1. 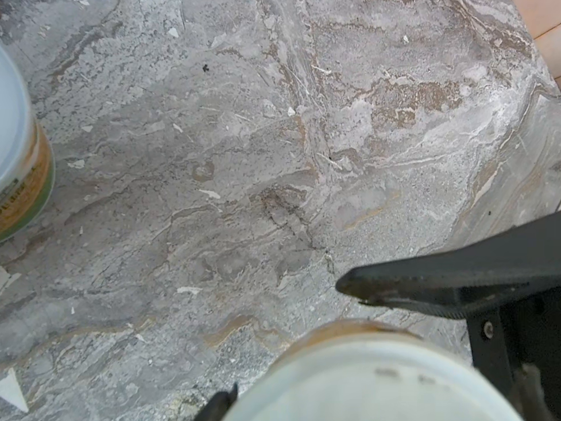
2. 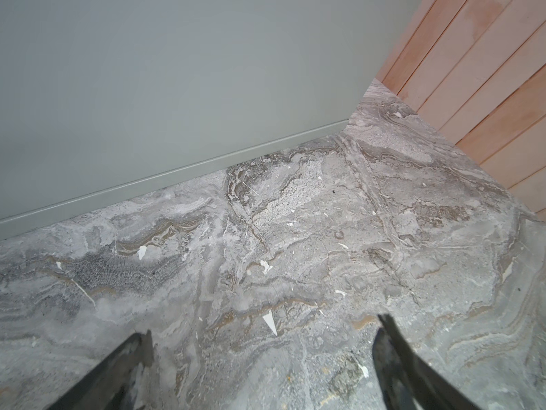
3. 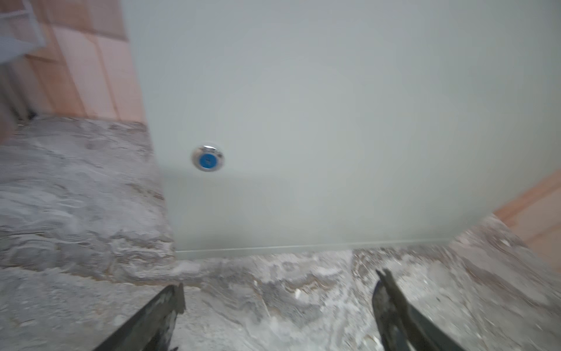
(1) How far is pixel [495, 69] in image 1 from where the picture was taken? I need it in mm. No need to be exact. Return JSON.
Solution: {"result_mm": 378}
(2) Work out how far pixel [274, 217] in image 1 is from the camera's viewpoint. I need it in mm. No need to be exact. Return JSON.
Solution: {"result_mm": 271}
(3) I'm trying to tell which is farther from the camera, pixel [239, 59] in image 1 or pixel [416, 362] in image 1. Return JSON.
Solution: {"result": "pixel [239, 59] in image 1"}
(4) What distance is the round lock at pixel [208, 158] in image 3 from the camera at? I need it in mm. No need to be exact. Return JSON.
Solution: {"result_mm": 173}
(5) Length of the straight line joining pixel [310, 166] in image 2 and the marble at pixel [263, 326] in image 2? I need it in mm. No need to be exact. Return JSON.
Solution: {"result_mm": 214}
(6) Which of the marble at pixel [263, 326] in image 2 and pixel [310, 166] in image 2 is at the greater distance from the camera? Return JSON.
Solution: {"result": "pixel [310, 166] in image 2"}
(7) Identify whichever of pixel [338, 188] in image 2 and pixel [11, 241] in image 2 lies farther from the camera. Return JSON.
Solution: {"result": "pixel [338, 188] in image 2"}
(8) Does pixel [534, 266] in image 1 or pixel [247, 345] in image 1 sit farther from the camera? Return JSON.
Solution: {"result": "pixel [247, 345] in image 1"}
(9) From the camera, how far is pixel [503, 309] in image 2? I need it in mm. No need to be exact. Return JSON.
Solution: {"result_mm": 303}
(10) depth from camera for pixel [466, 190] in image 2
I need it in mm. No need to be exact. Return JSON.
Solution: {"result_mm": 433}
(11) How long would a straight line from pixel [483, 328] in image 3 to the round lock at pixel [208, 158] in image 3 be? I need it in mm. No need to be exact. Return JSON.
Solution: {"result_mm": 477}
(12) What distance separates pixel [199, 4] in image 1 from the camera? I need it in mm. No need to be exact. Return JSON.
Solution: {"result_mm": 272}
